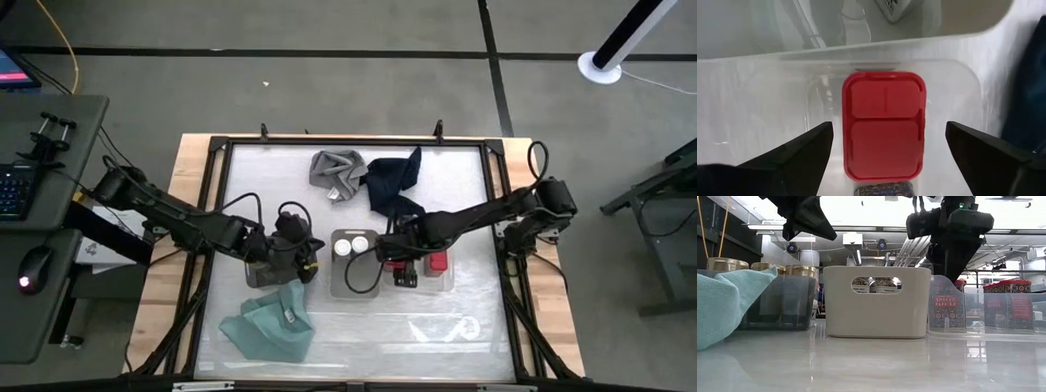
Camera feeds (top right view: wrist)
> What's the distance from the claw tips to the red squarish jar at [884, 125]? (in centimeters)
Approx. 1.2 cm.
